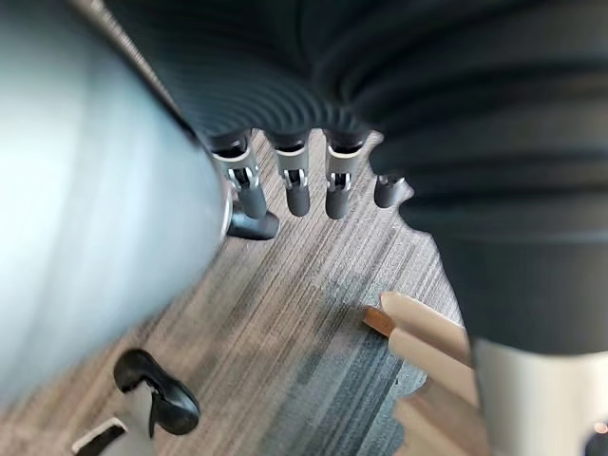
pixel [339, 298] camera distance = 61.0 centimetres
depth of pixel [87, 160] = 9.4 centimetres
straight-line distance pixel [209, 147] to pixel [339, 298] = 53.3 centimetres
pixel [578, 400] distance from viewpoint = 6.9 centimetres
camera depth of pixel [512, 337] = 6.5 centimetres
